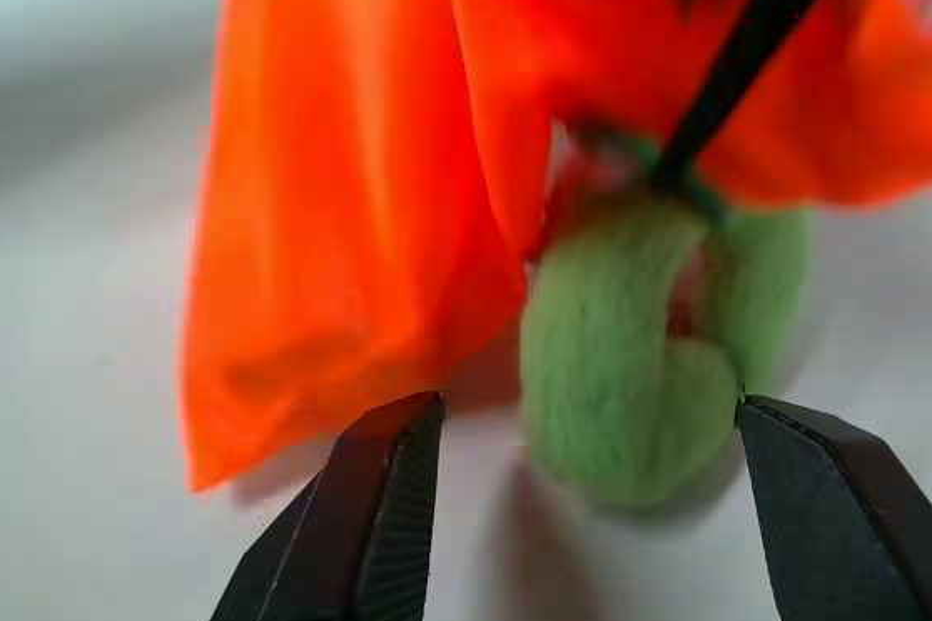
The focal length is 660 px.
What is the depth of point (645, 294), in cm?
9.2
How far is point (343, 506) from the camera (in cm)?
6.8
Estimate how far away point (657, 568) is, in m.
0.106
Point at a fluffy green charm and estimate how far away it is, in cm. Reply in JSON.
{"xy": [628, 399], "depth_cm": 9.4}
